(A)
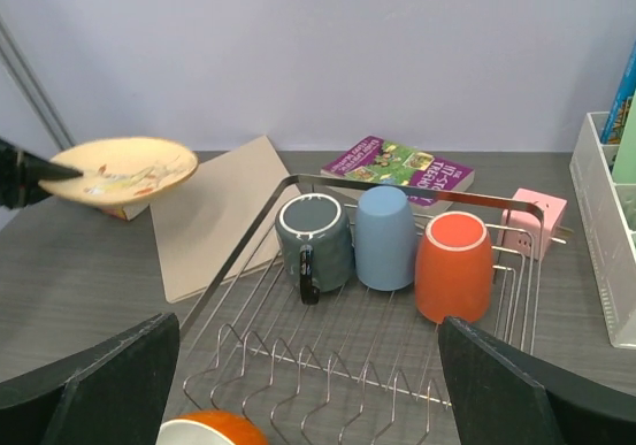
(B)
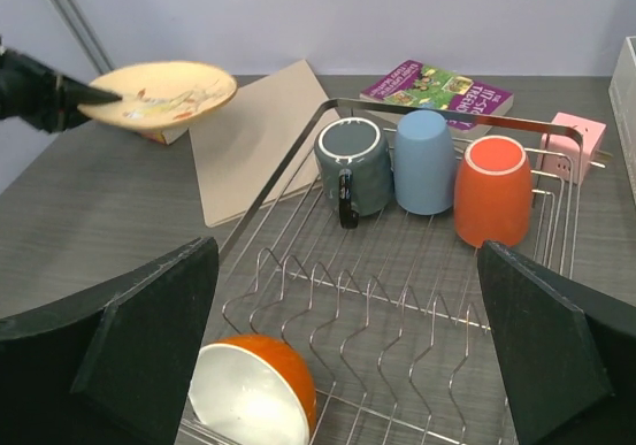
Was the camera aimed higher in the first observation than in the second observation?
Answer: yes
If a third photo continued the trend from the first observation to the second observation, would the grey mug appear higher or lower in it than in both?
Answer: higher
